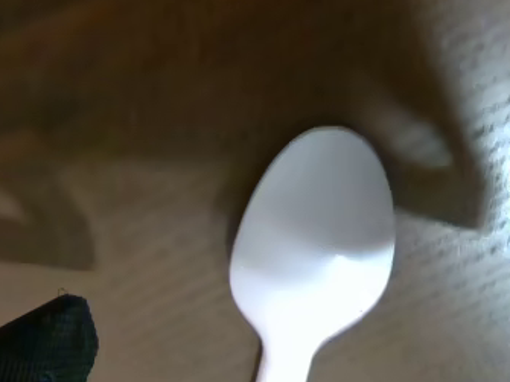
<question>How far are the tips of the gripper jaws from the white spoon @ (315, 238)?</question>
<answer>17 mm.</answer>
